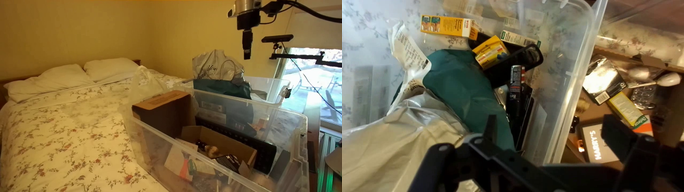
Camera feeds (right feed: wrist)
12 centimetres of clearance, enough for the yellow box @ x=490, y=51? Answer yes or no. Yes.
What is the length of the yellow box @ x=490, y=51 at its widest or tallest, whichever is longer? Probably 8.5 centimetres.
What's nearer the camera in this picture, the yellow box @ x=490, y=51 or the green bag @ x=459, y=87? That would be the green bag.
